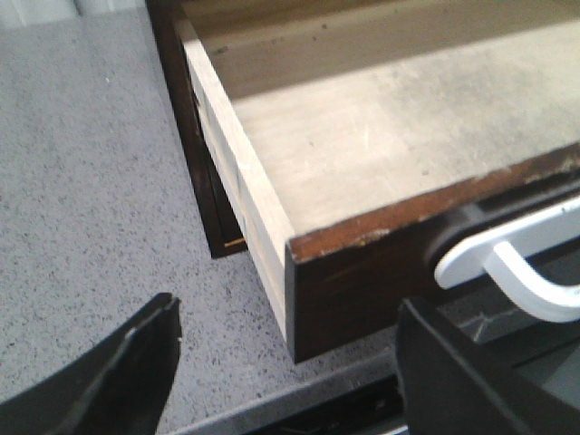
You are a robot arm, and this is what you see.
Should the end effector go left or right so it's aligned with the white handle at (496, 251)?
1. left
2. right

2. right

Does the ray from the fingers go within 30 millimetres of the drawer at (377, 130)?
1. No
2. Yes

1. No

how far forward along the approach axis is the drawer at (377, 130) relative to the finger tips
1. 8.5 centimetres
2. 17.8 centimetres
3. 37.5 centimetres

2. 17.8 centimetres

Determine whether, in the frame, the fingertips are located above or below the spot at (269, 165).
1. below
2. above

1. below

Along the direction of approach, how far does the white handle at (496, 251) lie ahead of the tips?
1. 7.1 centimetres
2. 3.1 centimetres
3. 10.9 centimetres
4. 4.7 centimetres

4. 4.7 centimetres

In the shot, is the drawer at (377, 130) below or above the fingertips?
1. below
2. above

2. above

